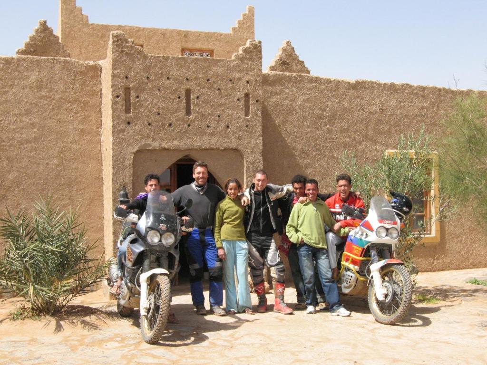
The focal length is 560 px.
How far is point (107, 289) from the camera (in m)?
8.06
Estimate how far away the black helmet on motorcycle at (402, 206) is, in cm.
674.6
